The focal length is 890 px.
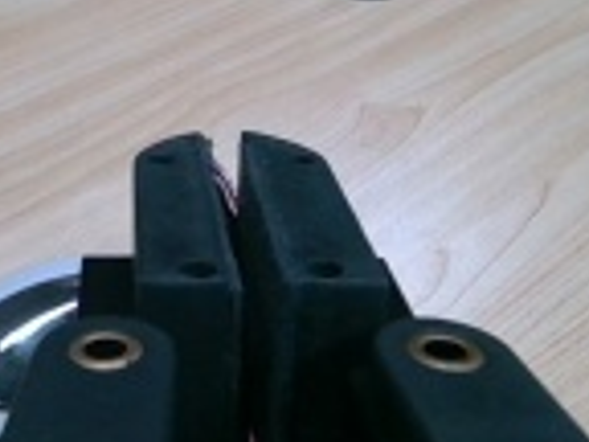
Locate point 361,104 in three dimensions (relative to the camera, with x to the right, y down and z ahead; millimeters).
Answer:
(30, -55, 427)

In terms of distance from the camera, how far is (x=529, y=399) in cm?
7.1

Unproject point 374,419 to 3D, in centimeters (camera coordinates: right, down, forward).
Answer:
(0.6, 1.6, 7.6)

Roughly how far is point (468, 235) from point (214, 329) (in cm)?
32.3

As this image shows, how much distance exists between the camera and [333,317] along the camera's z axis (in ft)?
0.267

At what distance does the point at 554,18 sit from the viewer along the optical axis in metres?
0.480

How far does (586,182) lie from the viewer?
1.387 feet

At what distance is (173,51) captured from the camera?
1.400ft

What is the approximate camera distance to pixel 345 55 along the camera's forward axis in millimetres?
442

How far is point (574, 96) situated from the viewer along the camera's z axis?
0.451 m

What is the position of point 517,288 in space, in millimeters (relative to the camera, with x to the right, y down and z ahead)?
(88, 27, 384)

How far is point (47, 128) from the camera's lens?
388mm

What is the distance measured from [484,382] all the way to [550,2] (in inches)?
17.70

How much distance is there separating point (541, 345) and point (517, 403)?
0.313 m

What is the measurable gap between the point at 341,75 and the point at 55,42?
0.458 ft

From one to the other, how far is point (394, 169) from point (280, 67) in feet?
0.247

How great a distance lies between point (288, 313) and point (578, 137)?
0.381 m

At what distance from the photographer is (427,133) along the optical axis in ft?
1.387
